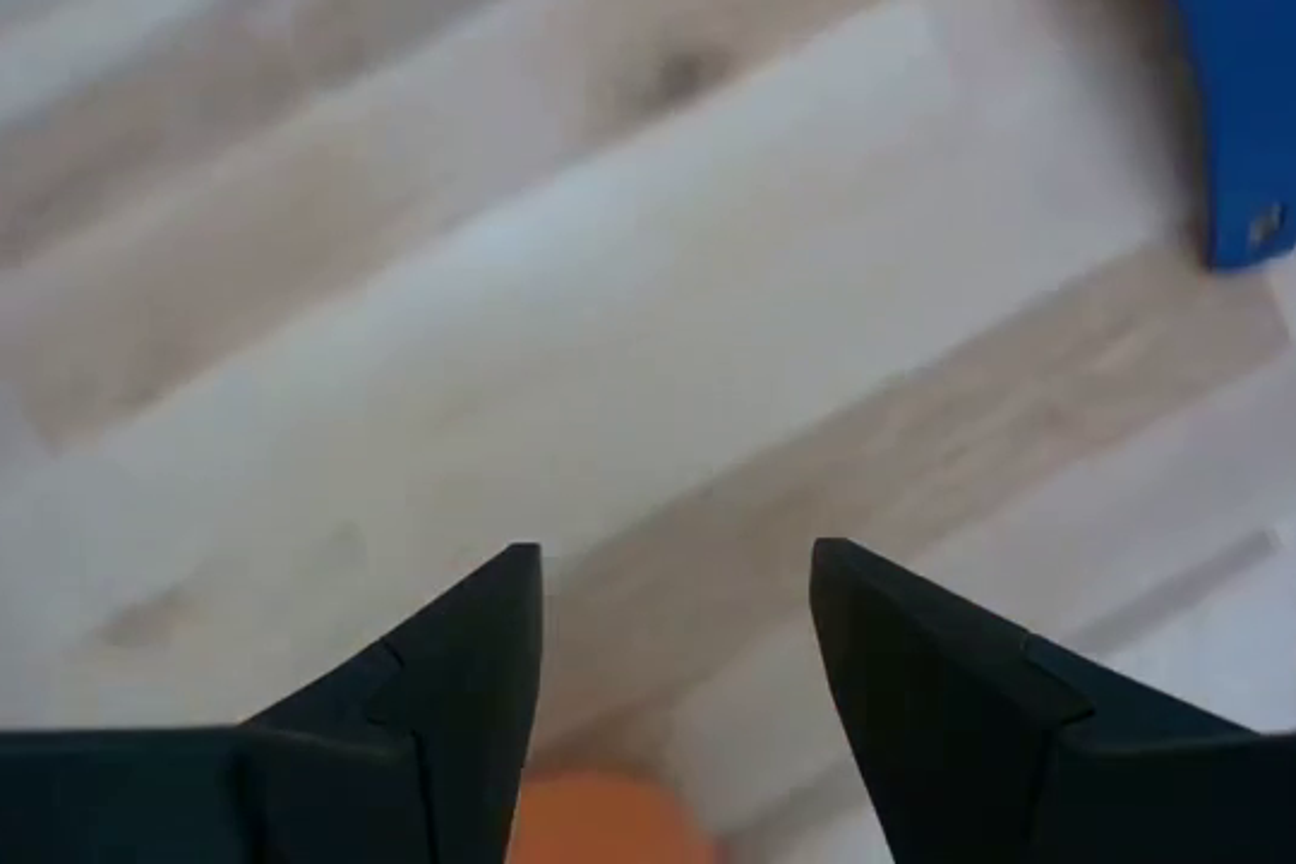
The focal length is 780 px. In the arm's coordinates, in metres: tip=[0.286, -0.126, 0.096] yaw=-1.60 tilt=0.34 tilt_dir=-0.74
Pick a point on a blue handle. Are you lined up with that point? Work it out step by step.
Blue handle: pixel (1266, 121)
Where the gripper would land: (562, 483)
Offset right in the image ≈ 0.172 m
Offset up in the image ≈ 0.091 m
Image right, in the arm's axes = (cos(yaw), sin(yaw)) = (cos(-1.60), sin(-1.60)) = (-0.029, -1.000)
Image up, in the arm's axes = (-sin(yaw), cos(yaw)) = (1.000, -0.029)
Move = offset right × image right + offset up × image up = 0.172 × (-0.029, -1.000) + 0.091 × (1.000, -0.029) = (0.086, -0.175) m
New position = tip + move = (0.286, -0.126) + (0.086, -0.175) = (0.372, -0.301) m
Distance to move = √(0.086² + (-0.175)²) = 0.195 m
Lined up (within 0.02 m)? 0.195 ≥ 0.02, so no
